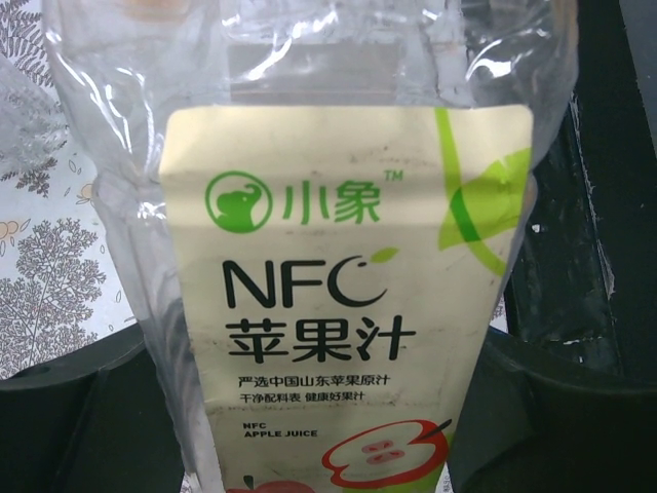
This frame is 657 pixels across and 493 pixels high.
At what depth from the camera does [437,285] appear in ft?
0.201

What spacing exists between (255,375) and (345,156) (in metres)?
0.041

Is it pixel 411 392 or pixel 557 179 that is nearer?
pixel 411 392

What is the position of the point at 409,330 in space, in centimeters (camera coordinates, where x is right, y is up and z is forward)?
(1.4, -1.3, 6.6)

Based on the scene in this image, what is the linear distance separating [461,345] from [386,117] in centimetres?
4.2

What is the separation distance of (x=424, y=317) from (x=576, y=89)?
31.3 centimetres

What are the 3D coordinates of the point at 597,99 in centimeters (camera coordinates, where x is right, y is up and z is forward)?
(20.4, 11.1, 29.2)

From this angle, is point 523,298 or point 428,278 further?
point 523,298

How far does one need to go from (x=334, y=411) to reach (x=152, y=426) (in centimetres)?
4.7

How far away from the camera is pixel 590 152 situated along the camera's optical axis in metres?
0.283

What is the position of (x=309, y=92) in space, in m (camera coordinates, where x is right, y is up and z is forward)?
(-0.001, 0.019, 0.048)

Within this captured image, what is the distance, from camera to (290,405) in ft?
0.242

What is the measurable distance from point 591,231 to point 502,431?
24.9 centimetres

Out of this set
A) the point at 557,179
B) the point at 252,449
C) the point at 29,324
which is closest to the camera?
the point at 252,449

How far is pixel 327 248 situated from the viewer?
57 millimetres

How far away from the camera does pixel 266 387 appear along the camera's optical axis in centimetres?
7.1

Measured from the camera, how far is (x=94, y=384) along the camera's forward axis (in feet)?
0.240

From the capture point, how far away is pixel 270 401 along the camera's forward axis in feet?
0.239

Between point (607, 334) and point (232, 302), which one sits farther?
point (607, 334)

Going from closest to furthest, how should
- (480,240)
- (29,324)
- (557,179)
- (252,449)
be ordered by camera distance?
(480,240), (252,449), (29,324), (557,179)

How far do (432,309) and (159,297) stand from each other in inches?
1.69

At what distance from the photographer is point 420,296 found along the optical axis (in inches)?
2.45

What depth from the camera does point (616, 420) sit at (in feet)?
0.174
